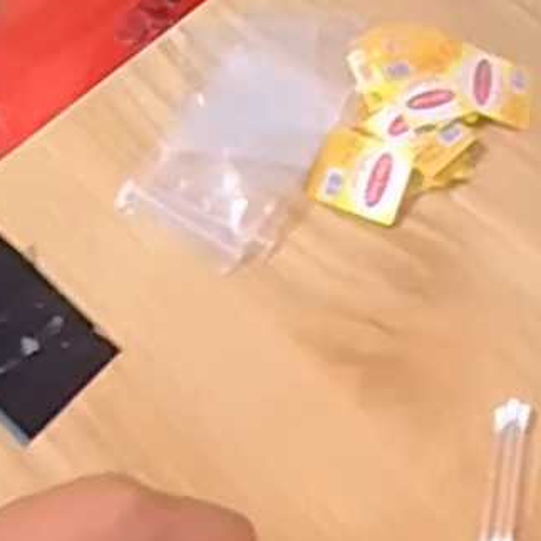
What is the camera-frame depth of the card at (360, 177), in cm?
55.2
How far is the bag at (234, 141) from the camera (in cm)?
56.0
